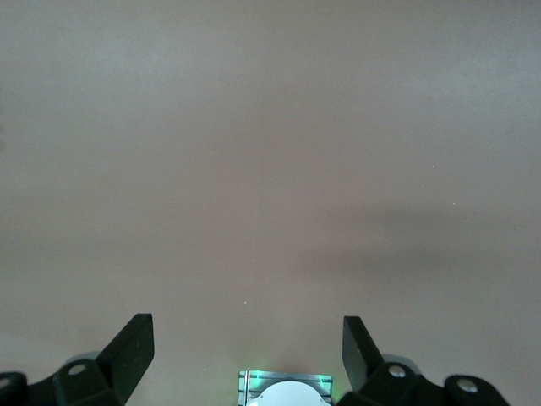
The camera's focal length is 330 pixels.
Checking: how far is the point at x=517, y=348 from the point at x=461, y=98 in inches? -> 20.2 inches
Any idea how far the point at x=468, y=278 is from the point at x=232, y=341 in inches? -> 18.8 inches
Which one's further back, the point at x=517, y=348 or the point at x=461, y=98? -> The point at x=517, y=348
Please tell me the depth of the point at x=468, y=278 as seen from the camera. In inches, please. -> 24.4 inches
Estimate depth: the point at x=57, y=22. In inches, please. -> 20.5 inches
Of the two, the point at x=232, y=341 and the point at x=467, y=138, which one is farther back? -> The point at x=232, y=341
distance from the point at x=467, y=138 to the point at x=57, y=22 in inches? -> 27.6 inches
